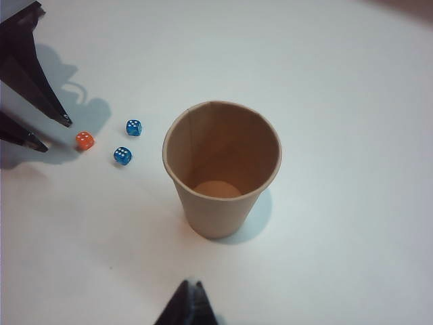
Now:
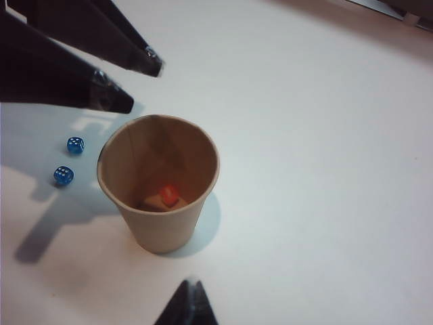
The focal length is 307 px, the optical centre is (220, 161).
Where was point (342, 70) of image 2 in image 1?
[409, 65]
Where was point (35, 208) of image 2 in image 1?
[96, 185]
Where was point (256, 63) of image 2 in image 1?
[315, 54]
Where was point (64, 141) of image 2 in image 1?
[123, 123]
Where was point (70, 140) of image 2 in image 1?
[129, 122]
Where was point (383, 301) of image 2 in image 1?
out of view
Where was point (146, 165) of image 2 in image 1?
[202, 151]
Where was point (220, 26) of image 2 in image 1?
[279, 15]
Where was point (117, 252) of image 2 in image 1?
[169, 233]
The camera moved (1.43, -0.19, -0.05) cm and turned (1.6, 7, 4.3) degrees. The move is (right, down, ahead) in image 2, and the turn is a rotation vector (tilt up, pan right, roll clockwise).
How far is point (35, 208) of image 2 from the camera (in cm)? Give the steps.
In image 1: (96, 185)
Lens distortion: small
Corrected for the turn = (96, 185) rotated by (-1.6, -7, -4.3) degrees = (52, 207)
Disparity in x = 52 − 35 = 17 px
Pixels from centre = 52 − 220 = -168 px
Depth = (focal length × move right − pixels from centre × move ahead) / disparity = (307 × 1.43 − (-168) × (-0.05)) / 17 = (439.01 − 8.4) / 17 = 430.61 / 17 = 25.3 cm
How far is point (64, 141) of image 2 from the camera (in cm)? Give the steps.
In image 1: (123, 123)
Lens distortion: small
Corrected for the turn = (123, 123) rotated by (-1.6, -7, -4.3) degrees = (78, 139)
Disparity in x = 78 − 64 = 14 px
Pixels from centre = 78 − 220 = -142 px
Depth = (focal length × move right − pixels from centre × move ahead) / disparity = (307 × 1.43 − (-142) × (-0.05)) / 14 = (439.01 − 7.1) / 14 = 431.91 / 14 = 30.9 cm
